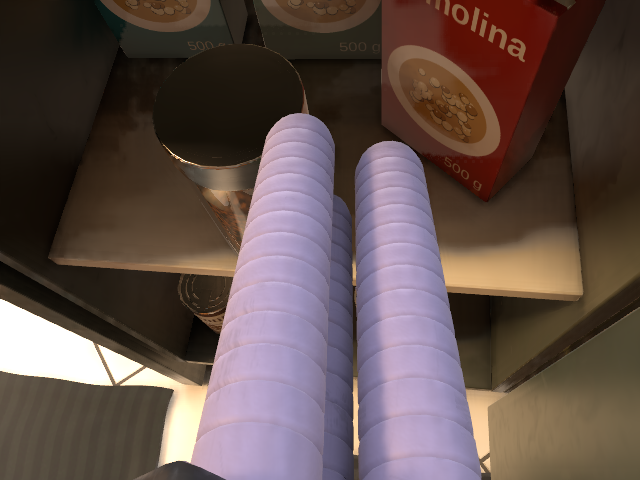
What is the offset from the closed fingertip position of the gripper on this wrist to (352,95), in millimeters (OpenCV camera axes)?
(24, -105, 319)

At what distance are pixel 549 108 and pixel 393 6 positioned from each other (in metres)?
0.12

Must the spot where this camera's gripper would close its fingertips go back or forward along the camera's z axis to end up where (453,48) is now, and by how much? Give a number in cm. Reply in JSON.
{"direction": "forward", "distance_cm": 16.8}

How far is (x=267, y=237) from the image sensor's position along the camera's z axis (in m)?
0.09

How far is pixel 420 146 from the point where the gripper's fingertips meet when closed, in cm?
29.3

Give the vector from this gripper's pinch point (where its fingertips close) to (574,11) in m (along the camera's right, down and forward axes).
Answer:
(0.116, -0.089, 0.111)

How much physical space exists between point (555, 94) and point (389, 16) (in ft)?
0.38

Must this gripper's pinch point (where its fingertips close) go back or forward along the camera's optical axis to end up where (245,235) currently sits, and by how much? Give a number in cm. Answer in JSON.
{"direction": "back", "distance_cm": 4.3}

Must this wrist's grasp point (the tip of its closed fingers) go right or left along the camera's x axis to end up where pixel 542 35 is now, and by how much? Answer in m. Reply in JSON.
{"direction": "right", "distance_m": 0.102}

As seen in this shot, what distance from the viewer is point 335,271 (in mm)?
117

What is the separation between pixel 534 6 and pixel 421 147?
177 millimetres

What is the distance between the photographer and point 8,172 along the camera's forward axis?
37.8 cm

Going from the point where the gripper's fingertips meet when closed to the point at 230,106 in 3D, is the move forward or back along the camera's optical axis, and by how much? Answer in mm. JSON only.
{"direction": "forward", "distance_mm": 137}

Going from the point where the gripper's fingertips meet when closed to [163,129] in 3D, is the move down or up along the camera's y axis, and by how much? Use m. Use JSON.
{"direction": "up", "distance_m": 0.038}

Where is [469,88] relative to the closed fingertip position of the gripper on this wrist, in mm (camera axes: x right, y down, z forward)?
(87, -73, 183)

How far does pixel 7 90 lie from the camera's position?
1.221ft

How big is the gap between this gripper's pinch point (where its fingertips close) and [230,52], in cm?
18.2

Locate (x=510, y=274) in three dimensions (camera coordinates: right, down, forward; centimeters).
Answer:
(13.6, 2.5, 37.9)

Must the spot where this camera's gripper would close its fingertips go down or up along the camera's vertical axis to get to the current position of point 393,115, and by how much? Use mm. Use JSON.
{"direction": "up", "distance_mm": 78}

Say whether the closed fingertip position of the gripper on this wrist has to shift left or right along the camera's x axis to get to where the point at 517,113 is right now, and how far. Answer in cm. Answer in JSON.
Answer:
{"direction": "right", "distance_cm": 11.0}
